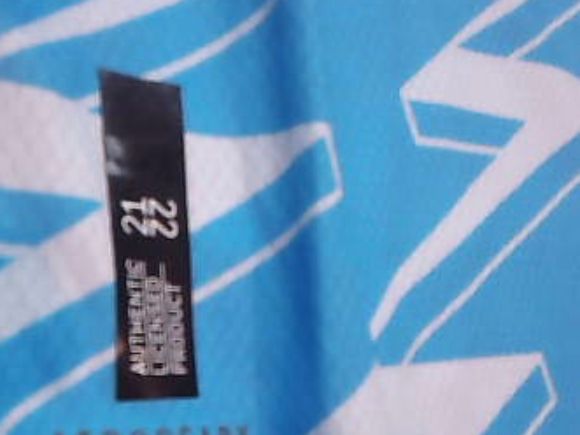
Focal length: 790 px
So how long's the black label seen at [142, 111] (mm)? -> 49 millimetres
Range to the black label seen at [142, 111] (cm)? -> 12.2 centimetres
